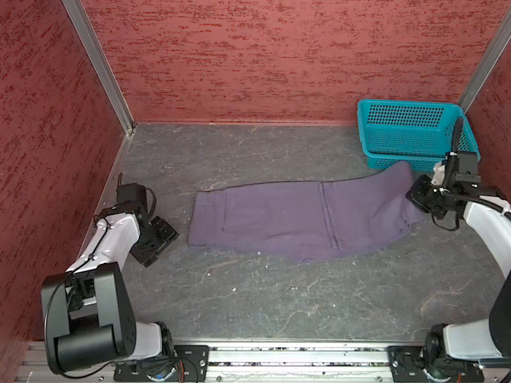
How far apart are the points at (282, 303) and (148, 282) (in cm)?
35.3
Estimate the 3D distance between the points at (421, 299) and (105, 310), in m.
0.739
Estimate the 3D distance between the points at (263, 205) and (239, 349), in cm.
37.9
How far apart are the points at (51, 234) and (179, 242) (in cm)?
31.3
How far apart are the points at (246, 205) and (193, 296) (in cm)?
28.6
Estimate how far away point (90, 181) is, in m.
1.030
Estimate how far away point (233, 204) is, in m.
1.014
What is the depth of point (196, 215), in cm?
97.6
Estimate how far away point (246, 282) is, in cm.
87.7
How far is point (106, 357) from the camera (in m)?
0.433
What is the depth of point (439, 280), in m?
0.888
